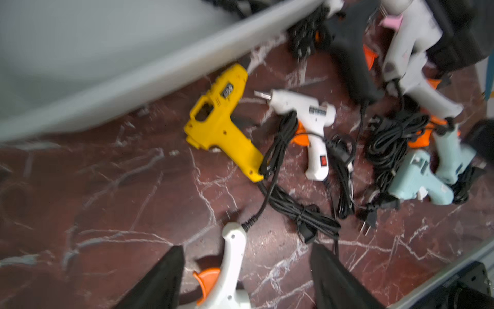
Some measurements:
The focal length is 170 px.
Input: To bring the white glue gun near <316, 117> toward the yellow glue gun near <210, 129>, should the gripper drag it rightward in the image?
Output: no
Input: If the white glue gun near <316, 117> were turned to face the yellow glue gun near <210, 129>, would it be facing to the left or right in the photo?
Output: left
